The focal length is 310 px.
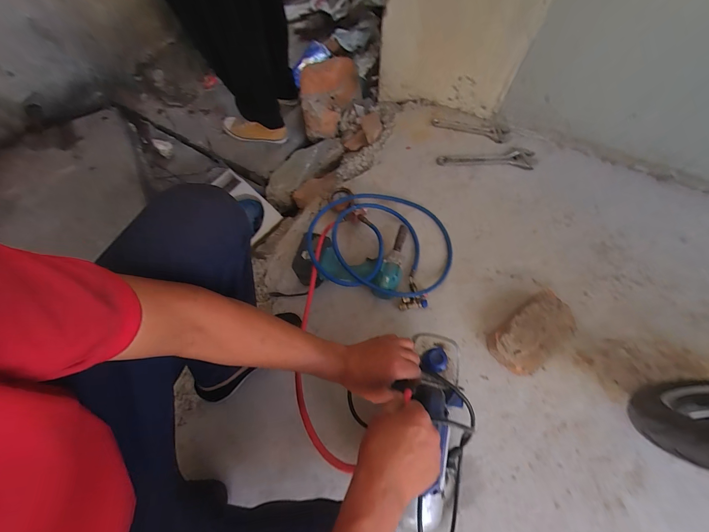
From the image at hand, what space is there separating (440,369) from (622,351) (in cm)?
48.2

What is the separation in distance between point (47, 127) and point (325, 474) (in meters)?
1.737

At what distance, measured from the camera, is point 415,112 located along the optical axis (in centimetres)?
109.2

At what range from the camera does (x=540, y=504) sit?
0.595 m

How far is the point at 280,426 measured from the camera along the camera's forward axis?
2.204 feet

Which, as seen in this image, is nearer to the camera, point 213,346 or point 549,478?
point 213,346

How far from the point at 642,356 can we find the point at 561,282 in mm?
219

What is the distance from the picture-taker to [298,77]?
1.549 m

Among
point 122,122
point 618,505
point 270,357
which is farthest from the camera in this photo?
point 122,122

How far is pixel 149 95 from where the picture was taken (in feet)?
5.143

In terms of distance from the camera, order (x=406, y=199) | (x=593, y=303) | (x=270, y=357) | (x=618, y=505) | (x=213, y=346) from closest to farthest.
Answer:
(x=213, y=346)
(x=270, y=357)
(x=618, y=505)
(x=593, y=303)
(x=406, y=199)

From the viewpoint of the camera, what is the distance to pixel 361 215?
2.840 ft

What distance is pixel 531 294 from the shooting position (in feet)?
2.475

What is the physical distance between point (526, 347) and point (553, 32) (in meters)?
0.774

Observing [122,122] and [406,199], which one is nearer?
[406,199]

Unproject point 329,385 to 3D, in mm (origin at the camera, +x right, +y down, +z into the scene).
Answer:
(-59, 279, 734)

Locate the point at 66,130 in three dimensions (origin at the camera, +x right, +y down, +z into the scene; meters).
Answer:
(-1.187, -0.561, 1.287)

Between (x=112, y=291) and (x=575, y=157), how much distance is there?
114.8cm

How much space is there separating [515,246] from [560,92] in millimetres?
453

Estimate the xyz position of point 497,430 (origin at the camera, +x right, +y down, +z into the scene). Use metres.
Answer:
(0.300, 0.345, 0.656)

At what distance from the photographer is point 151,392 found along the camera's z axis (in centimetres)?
35.6

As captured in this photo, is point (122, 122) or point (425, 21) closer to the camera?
point (425, 21)

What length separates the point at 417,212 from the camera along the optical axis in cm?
90.2
